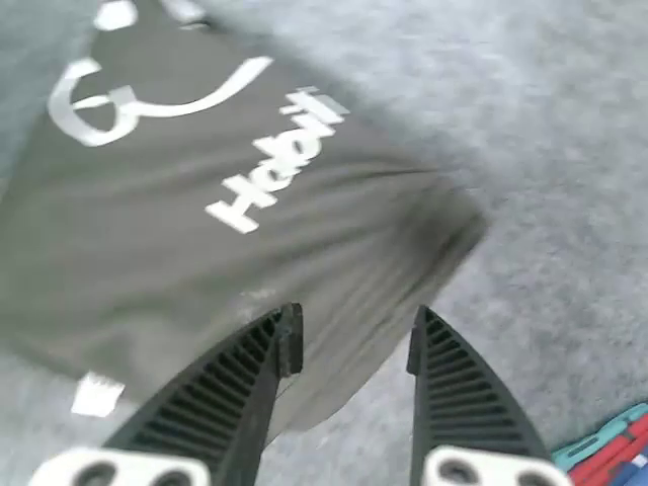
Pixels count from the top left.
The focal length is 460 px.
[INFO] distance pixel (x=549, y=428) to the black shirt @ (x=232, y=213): 7.9 inches.
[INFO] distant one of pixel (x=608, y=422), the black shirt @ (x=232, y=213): Pixel (x=608, y=422).
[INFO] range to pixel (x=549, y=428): 9.6 inches.
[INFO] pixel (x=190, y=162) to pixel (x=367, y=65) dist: 3.5 inches.
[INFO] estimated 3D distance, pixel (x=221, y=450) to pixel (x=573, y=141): 8.0 inches.
